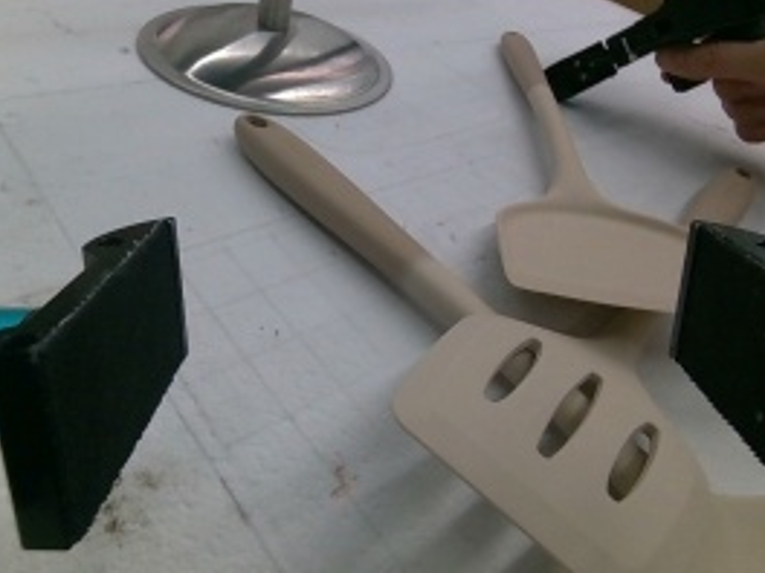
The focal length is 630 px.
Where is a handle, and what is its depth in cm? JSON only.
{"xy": [294, 166], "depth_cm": 25.9}
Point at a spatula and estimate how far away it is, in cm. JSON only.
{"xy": [586, 250], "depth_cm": 25.7}
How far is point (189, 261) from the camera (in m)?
0.224
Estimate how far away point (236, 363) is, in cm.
19.3
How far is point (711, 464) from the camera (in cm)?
19.9
